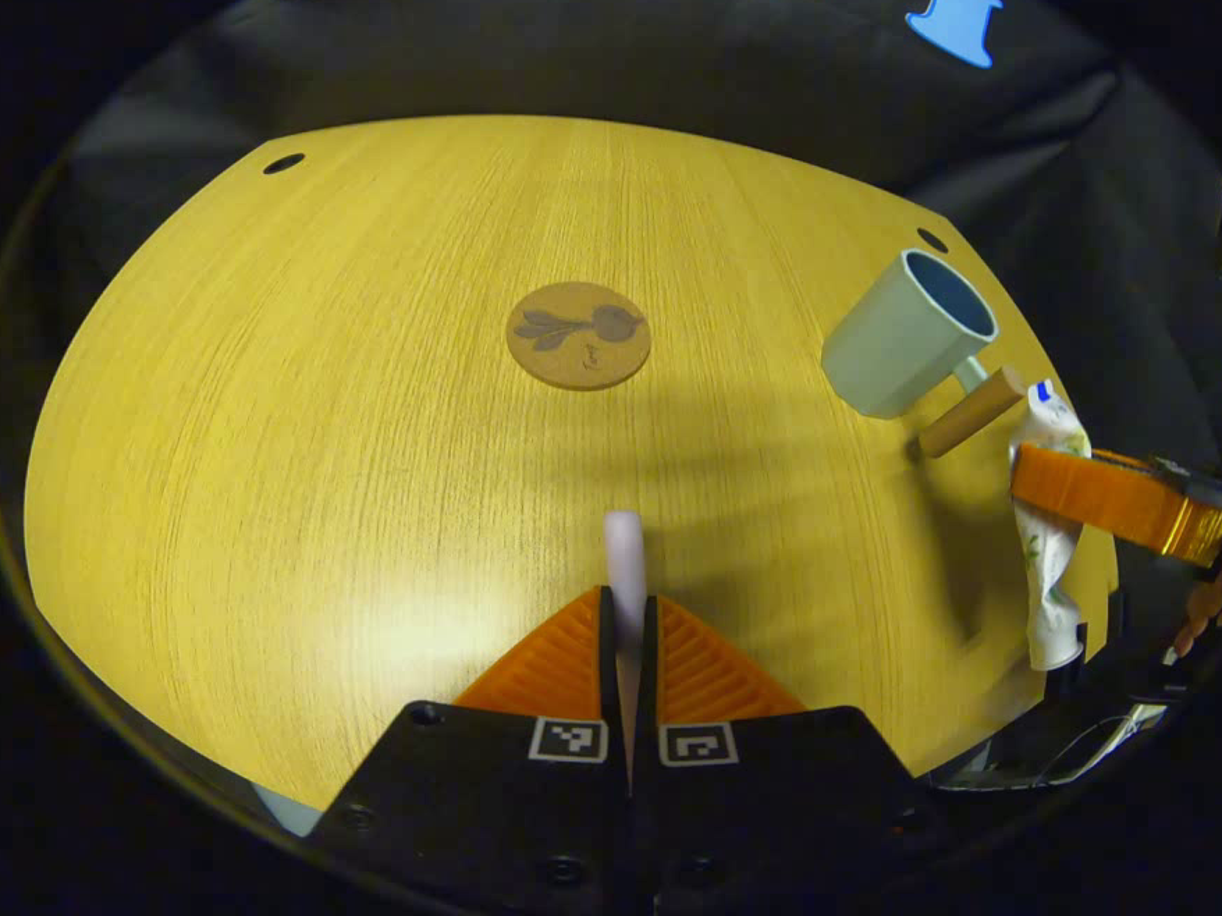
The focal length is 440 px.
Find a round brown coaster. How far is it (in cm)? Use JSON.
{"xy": [579, 334], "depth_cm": 24.7}
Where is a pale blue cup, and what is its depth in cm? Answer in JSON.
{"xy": [912, 332], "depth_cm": 19.2}
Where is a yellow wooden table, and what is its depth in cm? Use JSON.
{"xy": [330, 415], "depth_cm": 19.2}
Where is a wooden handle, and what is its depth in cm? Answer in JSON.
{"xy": [970, 412], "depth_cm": 18.3}
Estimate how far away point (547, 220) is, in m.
0.307
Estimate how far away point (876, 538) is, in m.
0.211
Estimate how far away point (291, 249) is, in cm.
25.4
